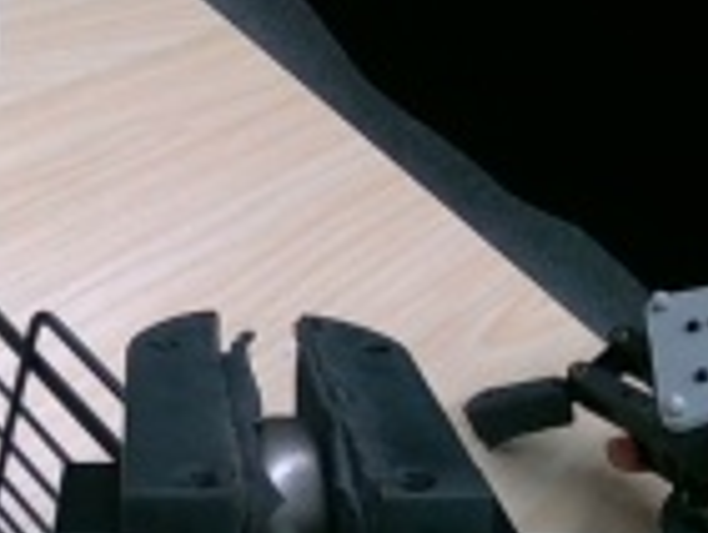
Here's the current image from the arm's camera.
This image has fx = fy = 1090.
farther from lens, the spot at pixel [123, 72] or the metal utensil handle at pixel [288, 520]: The spot at pixel [123, 72].
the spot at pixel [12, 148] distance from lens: 47.6 centimeters.
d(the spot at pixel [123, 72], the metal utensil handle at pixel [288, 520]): 47.8 centimeters.
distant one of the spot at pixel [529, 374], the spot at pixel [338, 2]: The spot at pixel [338, 2].
